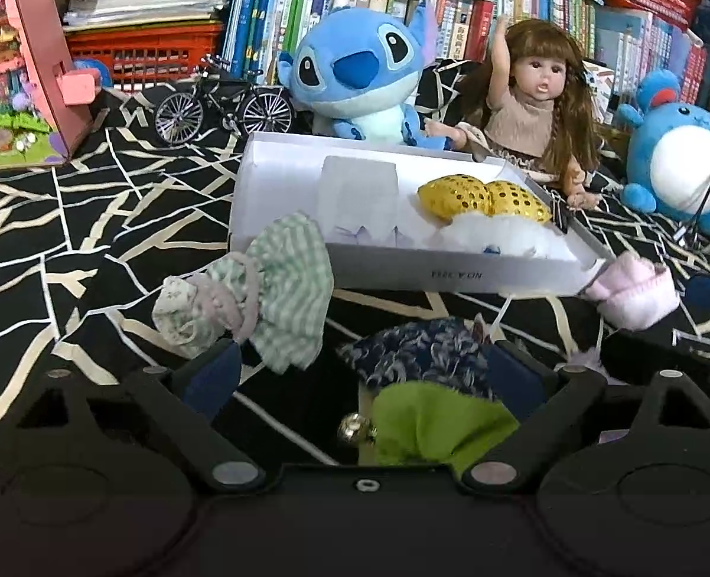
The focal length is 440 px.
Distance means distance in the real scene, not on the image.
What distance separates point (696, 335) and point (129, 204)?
503 millimetres

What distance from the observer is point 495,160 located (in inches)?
19.36

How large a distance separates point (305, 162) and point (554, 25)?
0.37 meters

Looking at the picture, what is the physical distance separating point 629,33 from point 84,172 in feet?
2.71

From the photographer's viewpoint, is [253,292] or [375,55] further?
[375,55]

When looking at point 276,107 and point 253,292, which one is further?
point 276,107

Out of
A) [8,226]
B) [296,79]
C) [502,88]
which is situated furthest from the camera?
[502,88]

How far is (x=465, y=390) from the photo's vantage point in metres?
0.20

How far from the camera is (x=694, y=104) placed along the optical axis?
24.64 inches

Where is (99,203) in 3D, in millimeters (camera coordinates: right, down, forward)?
(-217, -66, 323)

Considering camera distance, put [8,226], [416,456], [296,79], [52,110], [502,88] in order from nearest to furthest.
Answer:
[416,456] → [8,226] → [52,110] → [296,79] → [502,88]

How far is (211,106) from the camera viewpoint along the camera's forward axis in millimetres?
478

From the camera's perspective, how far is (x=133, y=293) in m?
0.24

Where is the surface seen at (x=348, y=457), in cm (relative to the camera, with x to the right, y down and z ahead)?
(-0.3, 7.6, 18.7)

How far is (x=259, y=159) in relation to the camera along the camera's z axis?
17.25 inches

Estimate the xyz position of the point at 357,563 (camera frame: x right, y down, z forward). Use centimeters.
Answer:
(0.0, 3.4, 4.7)

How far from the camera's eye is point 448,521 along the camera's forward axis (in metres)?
0.05

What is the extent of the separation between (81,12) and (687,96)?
1.02m

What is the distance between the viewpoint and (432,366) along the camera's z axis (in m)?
0.20

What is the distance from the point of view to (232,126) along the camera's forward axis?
482 millimetres

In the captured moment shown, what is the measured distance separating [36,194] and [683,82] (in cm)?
101.8

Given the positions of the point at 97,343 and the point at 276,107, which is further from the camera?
the point at 276,107

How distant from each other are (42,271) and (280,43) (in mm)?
410
